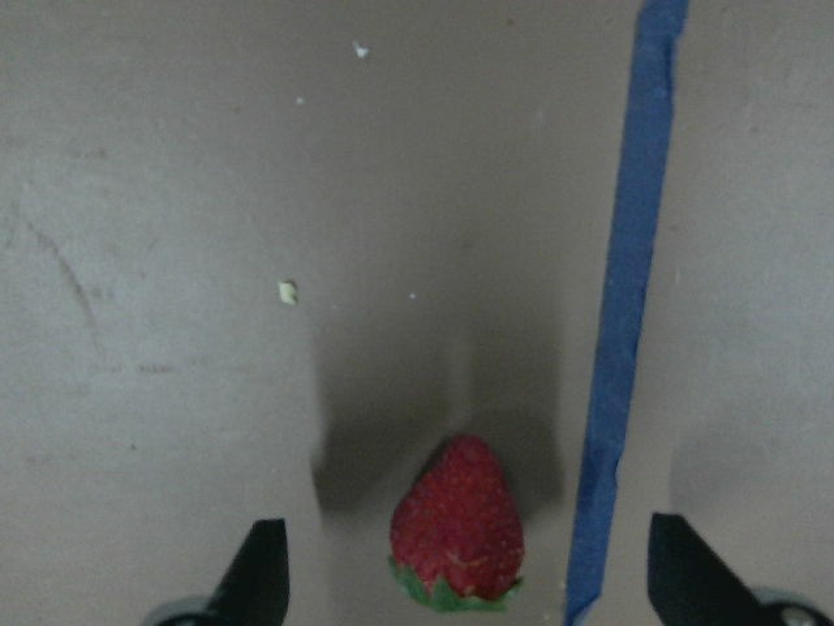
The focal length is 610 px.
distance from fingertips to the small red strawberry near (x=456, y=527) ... 1.4 inches
